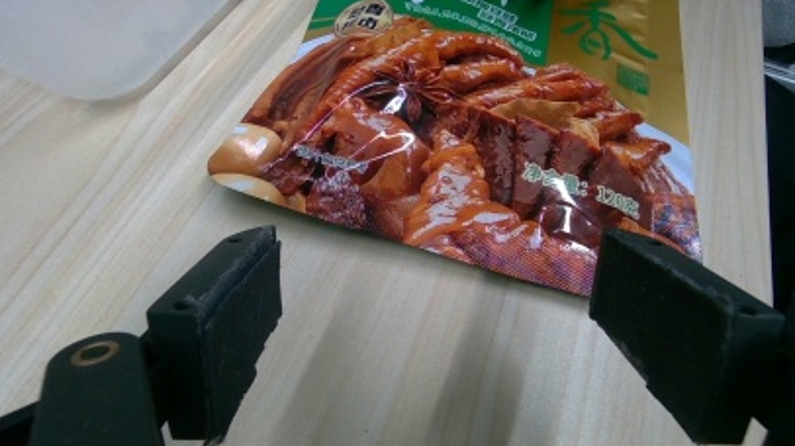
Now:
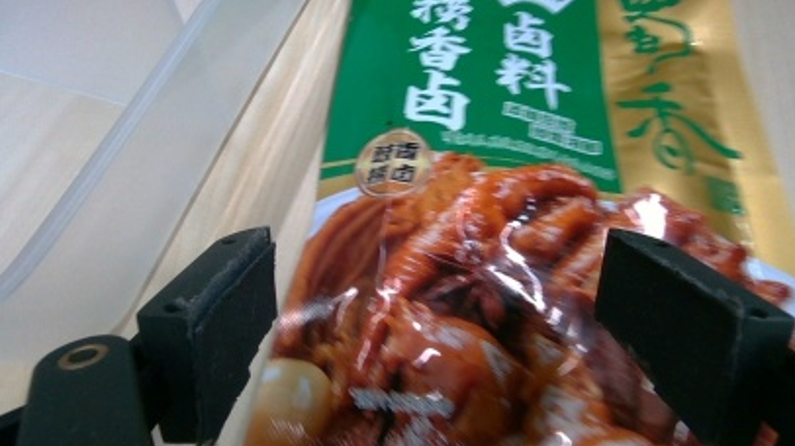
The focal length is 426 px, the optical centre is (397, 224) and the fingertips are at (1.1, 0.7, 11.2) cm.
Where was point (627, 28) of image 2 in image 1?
out of view
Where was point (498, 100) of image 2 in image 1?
out of view
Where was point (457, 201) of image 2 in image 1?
[404, 44]
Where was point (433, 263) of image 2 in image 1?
[376, 76]
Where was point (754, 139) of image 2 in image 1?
[672, 48]
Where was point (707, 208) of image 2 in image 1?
[614, 84]
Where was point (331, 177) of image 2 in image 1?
[316, 28]
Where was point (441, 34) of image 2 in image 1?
out of view
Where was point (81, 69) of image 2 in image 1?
out of view
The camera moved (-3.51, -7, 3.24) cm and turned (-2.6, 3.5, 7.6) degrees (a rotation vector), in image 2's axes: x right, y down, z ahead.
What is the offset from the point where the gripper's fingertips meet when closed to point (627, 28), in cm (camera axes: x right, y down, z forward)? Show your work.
Match in image 1: out of view, so can't triangulate
Estimated depth ≈ 17.9 cm
Right of the camera ≈ 9.8 cm
Down from the camera ≈ -8.3 cm
Offset = (right, down, depth) - fingertips = (9.8, -8.3, 17.9) - (1.1, 0.7, 11.2) = (8.7, -9.0, 6.7) cm
Would the fingertips close on that exact spot? no
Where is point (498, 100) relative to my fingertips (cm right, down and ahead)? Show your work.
Match in image 1: out of view, so can't triangulate
Estimated depth ≈ 15.0 cm
Right of the camera = (x - centre x) × depth / focal length = (498 - 397) × 15.0 / 426 = 3.6 cm
Down from the camera = (y - centre y) × depth / focal length = (100 - 224) × 15.0 / 426 = -4.4 cm
Offset = (right, down, depth) - fingertips = (3.6, -4.4, 15.0) - (1.1, 0.7, 11.2) = (2.5, -5.1, 3.8) cm
Would the fingertips close on that exact spot? no
